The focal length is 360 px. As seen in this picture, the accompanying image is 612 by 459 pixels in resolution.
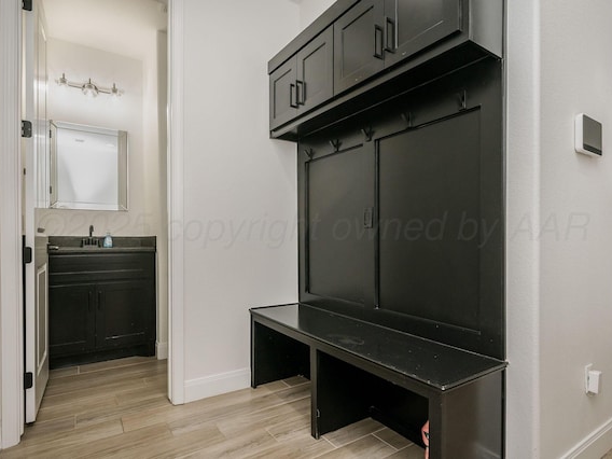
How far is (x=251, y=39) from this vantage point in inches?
104

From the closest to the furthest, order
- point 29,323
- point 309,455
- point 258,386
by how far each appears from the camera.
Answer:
point 309,455
point 29,323
point 258,386

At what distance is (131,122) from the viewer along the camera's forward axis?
3.87 m

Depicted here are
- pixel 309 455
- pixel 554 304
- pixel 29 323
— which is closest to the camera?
pixel 554 304

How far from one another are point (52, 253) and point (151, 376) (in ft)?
4.21

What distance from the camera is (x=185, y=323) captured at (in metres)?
2.36

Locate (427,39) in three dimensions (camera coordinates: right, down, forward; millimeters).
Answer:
(478, -748, 1416)

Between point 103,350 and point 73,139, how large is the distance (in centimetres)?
207

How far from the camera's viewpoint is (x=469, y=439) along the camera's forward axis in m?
1.31

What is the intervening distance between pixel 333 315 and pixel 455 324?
0.90 metres

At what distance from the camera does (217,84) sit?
2.50 meters

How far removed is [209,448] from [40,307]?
144 centimetres

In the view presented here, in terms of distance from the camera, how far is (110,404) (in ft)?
7.57

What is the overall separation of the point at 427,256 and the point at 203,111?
1723 mm

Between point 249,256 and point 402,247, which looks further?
point 249,256

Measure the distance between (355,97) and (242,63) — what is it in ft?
3.68

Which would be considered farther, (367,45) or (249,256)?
(249,256)

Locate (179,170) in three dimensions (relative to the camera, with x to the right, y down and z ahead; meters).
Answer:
(-0.81, -0.38, 2.35)

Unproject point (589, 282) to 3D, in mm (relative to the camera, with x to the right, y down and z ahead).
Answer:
(1306, 245, 1640)

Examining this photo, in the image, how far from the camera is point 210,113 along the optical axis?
248 cm

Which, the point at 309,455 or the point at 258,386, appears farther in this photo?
the point at 258,386

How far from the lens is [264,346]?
8.46ft

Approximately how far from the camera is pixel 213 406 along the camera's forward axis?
2273mm
